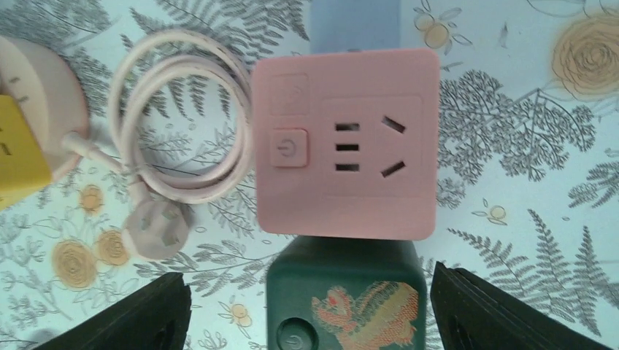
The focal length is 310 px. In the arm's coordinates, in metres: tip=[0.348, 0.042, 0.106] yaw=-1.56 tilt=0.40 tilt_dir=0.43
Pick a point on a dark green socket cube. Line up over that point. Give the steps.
Dark green socket cube: at (347, 292)
Going straight down, the gripper lands at: (323, 274)
Offset right in the image ≈ 0.008 m
Offset up in the image ≈ -0.005 m
Image right, in the arm's axes = (cos(yaw), sin(yaw)) = (cos(-1.56), sin(-1.56)) = (0.011, -1.000)
Image up, in the arm's axes = (-sin(yaw), cos(yaw)) = (1.000, 0.011)
Move = offset right × image right + offset up × image up = 0.008 × (0.011, -1.000) + (-0.005) × (1.000, 0.011) = (-0.005, -0.008) m
New position = tip + move = (0.348, 0.042) + (-0.005, -0.008) = (0.343, 0.034) m
Length of the move = √((-0.005)² + (-0.008)²) = 0.009 m
Lined up before the move (within 0.02 m)? 0.009 < 0.02, so yes
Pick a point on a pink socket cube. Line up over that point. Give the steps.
Pink socket cube: at (347, 105)
Going straight down, the gripper lands at: (323, 274)
Offset right in the image ≈ 0.009 m
Offset up in the image ≈ 0.056 m
Image right, in the arm's axes = (cos(yaw), sin(yaw)) = (cos(-1.56), sin(-1.56)) = (0.011, -1.000)
Image up, in the arm's axes = (-sin(yaw), cos(yaw)) = (1.000, 0.011)
Move = offset right × image right + offset up × image up = 0.009 × (0.011, -1.000) + 0.056 × (1.000, 0.011) = (0.056, -0.008) m
New position = tip + move = (0.348, 0.042) + (0.056, -0.008) = (0.404, 0.034) m
Length of the move = √(0.056² + (-0.008)²) = 0.057 m
Lined up before the move (within 0.02 m)? 0.057 ≥ 0.02, so no
